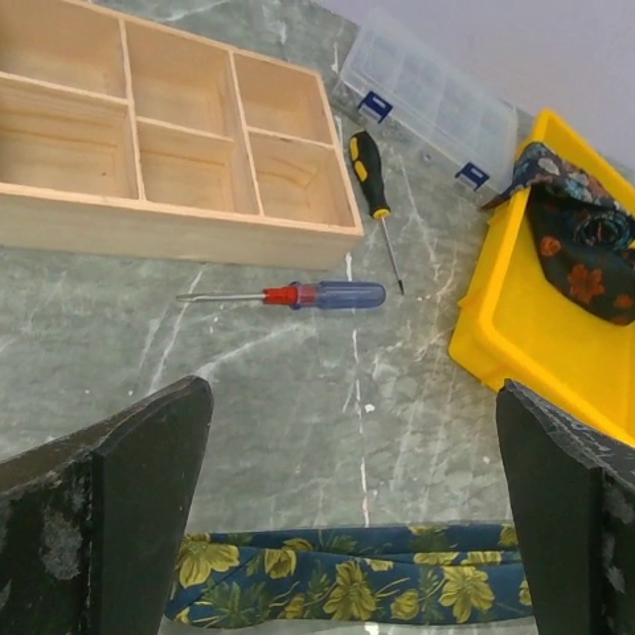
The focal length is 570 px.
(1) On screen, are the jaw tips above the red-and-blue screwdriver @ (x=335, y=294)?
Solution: No
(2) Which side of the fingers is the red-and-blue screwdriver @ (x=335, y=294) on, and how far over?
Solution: 25 millimetres to the left
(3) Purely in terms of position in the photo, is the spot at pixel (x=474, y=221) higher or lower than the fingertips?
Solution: Higher
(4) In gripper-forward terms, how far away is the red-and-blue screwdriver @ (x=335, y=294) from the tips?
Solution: Approximately 202 millimetres
